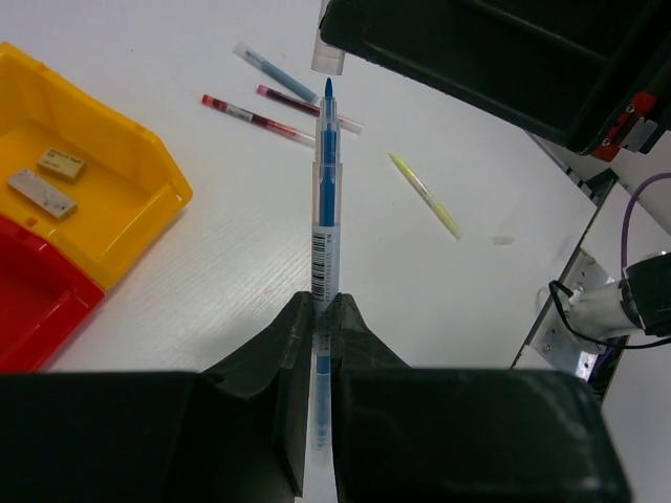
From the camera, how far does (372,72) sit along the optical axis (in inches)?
23.10

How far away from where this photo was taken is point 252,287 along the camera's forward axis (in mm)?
405

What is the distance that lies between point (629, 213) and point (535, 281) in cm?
27.8

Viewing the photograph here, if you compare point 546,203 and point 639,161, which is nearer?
point 546,203

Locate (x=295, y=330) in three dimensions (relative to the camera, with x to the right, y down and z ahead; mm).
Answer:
(-11, 19, 105)

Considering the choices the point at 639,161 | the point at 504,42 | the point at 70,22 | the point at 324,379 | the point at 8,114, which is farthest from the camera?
the point at 639,161

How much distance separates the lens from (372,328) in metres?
0.44

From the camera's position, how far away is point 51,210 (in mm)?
351

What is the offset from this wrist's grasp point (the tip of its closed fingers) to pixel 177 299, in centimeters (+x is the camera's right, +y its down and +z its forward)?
(-14.2, 2.3, 22.6)

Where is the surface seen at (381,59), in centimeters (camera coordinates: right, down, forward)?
(1.3, -6.0, 12.4)

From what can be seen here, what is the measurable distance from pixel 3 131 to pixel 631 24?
0.46 meters

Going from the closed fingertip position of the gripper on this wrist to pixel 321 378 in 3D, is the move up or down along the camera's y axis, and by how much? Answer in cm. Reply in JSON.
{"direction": "down", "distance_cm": 2.7}

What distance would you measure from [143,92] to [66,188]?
0.14 meters

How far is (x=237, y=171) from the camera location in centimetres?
44.7

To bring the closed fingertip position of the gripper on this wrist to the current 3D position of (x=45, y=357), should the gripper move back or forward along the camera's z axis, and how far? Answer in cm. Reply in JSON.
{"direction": "forward", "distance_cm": 15.0}

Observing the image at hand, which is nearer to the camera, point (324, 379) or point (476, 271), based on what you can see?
point (324, 379)

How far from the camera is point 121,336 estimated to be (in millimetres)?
347

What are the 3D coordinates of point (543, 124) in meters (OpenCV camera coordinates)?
(0.064, -0.041, 0.126)

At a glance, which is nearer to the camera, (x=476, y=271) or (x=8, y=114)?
(x=8, y=114)

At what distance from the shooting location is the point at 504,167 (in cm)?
61.9

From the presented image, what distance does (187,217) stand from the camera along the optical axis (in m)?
0.41

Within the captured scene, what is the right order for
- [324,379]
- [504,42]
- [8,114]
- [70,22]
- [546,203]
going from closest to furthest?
[504,42] < [324,379] < [8,114] < [70,22] < [546,203]

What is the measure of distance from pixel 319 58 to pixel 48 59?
0.43m

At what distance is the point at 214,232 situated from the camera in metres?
0.41

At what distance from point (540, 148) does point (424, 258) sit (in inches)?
13.48

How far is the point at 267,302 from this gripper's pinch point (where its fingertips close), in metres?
0.27

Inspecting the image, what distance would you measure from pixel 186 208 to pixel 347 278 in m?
0.18
